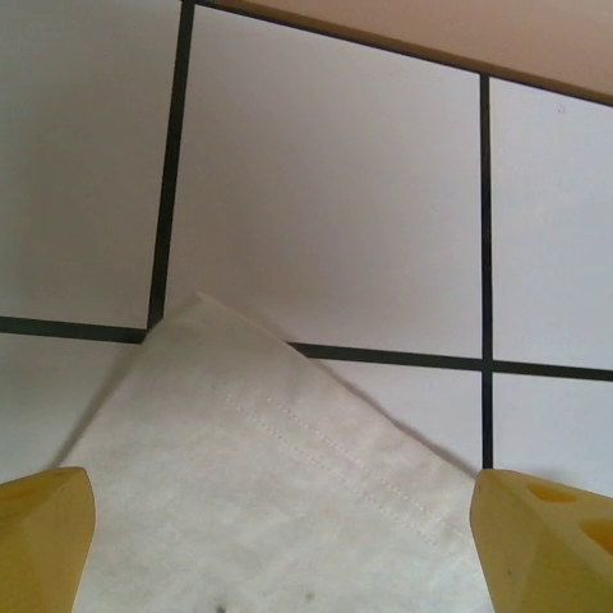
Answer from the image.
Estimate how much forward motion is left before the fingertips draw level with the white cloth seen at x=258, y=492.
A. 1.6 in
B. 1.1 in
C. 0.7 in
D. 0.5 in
B.
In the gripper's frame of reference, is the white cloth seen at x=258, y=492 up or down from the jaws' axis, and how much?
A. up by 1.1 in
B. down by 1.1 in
B.
